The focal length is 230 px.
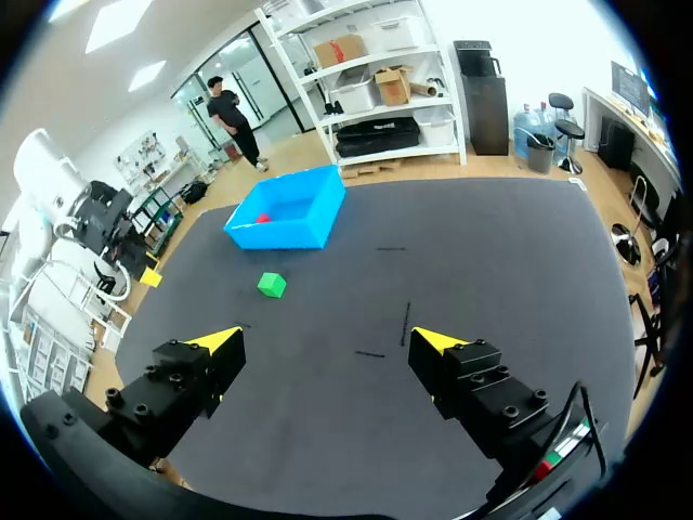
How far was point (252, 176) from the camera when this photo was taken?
3.009 m

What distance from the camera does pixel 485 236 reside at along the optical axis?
290 millimetres

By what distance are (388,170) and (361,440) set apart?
193.2cm

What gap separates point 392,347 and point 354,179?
1.868 meters

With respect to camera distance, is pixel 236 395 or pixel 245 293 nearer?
pixel 236 395

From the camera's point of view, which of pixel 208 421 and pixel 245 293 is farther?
pixel 245 293

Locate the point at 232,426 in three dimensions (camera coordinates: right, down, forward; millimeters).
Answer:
(-147, 249, 234)

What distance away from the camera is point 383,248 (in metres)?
0.353

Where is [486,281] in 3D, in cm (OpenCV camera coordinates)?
(19.8, 3.7, 25.0)

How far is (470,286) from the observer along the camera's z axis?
0.840 feet

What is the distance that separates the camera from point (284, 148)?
131.88 inches

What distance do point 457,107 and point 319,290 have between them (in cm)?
166.4

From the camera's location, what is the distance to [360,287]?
323 mm

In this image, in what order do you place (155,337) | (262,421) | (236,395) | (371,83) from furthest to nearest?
(371,83)
(155,337)
(236,395)
(262,421)

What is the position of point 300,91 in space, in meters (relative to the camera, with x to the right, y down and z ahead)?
(-0.271, -1.278, 1.477)

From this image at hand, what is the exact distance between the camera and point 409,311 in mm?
271

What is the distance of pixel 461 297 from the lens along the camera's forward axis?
252 mm

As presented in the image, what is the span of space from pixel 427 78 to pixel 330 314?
2.055m

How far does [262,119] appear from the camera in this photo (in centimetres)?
352.6

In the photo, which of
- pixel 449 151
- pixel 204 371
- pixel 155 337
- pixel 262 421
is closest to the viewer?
pixel 204 371

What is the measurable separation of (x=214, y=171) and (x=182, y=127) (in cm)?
145.2

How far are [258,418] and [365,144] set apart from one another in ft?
6.360

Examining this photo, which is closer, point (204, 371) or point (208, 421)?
point (204, 371)
